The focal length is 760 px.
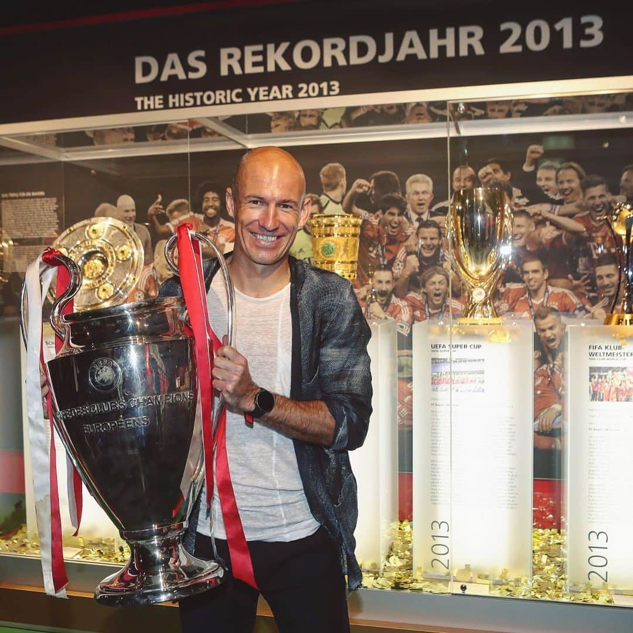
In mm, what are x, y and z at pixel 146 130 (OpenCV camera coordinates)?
(-566, -619, 2521)

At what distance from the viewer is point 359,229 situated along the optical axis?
233 cm

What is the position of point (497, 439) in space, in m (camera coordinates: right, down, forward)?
(0.54, 0.37, 2.26)

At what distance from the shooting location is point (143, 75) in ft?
11.7

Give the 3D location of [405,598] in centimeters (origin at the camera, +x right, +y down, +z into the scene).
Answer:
(27, 85, 228)

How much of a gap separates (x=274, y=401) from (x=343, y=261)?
109 cm

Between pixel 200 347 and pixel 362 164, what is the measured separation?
4.41ft

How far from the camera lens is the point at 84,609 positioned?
98.3 inches

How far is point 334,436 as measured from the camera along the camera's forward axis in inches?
55.4

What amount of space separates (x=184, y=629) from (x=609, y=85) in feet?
5.87

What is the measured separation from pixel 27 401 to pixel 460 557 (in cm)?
146

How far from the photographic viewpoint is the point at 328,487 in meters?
1.49

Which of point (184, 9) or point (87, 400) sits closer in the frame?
point (87, 400)

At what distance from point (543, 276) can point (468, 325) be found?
0.29 metres

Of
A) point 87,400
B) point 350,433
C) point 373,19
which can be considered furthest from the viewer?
point 373,19

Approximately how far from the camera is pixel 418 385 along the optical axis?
232 centimetres

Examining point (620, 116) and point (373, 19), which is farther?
point (373, 19)

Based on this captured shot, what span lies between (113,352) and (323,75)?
242cm

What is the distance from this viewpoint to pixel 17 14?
12.0 ft

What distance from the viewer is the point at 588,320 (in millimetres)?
2254

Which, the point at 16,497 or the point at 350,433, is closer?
the point at 350,433

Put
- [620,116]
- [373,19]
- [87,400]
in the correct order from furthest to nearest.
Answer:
[373,19] > [620,116] > [87,400]

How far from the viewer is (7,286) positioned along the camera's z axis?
107 inches
